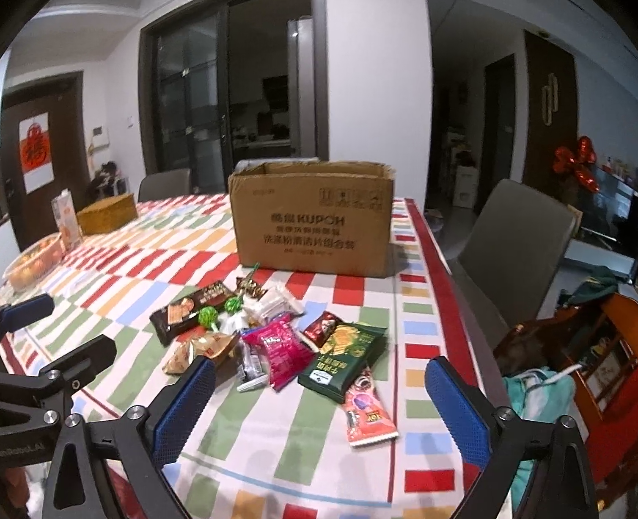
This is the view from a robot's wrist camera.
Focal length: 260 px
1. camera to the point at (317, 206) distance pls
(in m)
approximately 0.343m
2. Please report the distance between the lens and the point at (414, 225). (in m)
approximately 0.577m
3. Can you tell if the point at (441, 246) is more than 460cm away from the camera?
no
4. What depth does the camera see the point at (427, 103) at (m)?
approximately 1.211m
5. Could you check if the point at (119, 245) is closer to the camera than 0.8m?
yes
